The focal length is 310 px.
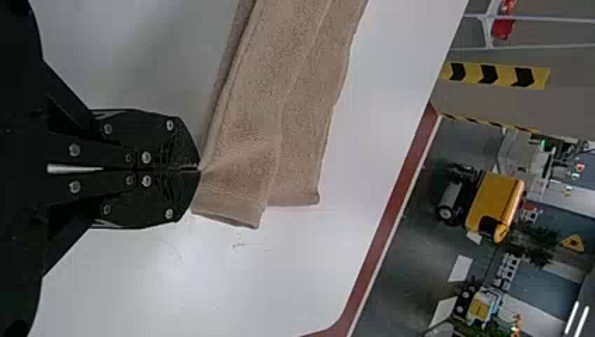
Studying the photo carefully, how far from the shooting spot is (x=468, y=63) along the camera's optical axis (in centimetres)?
199.0

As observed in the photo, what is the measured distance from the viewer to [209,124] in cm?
27.4

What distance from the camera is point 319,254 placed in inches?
17.86

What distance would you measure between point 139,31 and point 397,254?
3.43m

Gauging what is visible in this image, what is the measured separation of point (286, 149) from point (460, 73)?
208.6 cm

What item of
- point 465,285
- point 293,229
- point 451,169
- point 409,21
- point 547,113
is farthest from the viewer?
point 465,285

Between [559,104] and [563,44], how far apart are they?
40.1 centimetres

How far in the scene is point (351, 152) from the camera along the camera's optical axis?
0.44m

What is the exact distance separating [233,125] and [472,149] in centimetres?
466.5

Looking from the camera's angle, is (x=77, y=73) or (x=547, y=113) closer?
(x=77, y=73)

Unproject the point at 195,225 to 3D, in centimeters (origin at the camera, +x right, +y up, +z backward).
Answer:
(-10.1, -5.5, -28.9)

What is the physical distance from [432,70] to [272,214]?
0.41 m

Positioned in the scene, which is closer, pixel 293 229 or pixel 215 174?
pixel 215 174

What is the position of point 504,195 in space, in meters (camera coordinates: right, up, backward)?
(2.270, -0.321, -3.390)

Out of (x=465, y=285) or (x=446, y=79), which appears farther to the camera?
(x=465, y=285)

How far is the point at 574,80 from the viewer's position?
1.65 meters

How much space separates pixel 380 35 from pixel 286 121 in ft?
0.65

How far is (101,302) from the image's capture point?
24.4 cm

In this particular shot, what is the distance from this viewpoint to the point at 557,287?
1134.7cm

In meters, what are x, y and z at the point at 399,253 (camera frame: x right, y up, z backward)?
(1.049, -0.931, -3.284)

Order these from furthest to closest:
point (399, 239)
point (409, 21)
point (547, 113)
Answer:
point (399, 239) > point (547, 113) > point (409, 21)

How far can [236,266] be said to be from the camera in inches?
13.35

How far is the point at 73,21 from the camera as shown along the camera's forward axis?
0.19 meters
